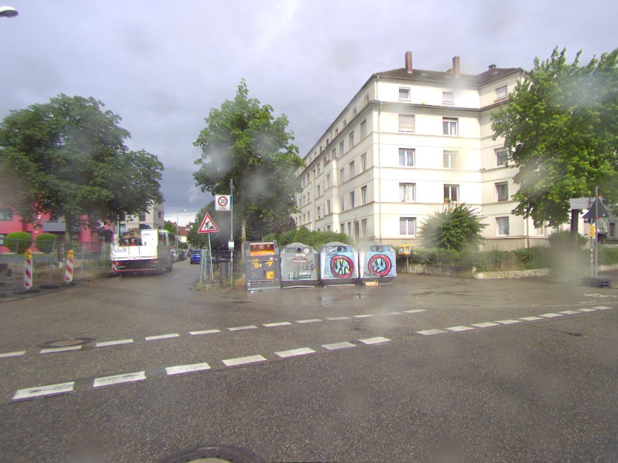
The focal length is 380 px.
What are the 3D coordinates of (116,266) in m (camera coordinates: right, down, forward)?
(-11.61, 2.05, 22.89)

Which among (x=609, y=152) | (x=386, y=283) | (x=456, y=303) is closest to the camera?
(x=456, y=303)

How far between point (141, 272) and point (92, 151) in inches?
304

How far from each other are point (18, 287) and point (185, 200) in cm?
707

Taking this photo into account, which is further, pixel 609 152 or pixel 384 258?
pixel 609 152

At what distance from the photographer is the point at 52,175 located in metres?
20.8

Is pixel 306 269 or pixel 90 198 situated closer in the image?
pixel 306 269

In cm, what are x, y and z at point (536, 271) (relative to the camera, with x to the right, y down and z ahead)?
(1124, 192, 1889)

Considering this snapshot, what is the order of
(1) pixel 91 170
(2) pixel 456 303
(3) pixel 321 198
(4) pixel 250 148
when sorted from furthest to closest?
(3) pixel 321 198 → (1) pixel 91 170 → (4) pixel 250 148 → (2) pixel 456 303

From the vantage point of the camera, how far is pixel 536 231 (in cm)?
3444

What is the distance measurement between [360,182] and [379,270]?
74.7 feet

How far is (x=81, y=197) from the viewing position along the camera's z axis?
1951cm

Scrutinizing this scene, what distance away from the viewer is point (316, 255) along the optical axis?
47.8 ft

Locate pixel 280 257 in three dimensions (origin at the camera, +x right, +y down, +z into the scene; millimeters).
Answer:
(-1050, 941, 14047)

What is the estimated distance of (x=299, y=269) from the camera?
557 inches

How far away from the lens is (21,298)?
14591 mm

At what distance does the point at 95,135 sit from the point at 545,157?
25.2 metres

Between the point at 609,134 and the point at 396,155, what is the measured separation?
59.5ft

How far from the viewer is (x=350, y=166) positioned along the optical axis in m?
40.0

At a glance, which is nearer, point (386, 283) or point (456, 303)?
point (456, 303)

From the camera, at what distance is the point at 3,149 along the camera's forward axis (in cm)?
2185

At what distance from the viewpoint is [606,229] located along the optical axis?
4324 centimetres

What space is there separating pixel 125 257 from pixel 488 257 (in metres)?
19.5
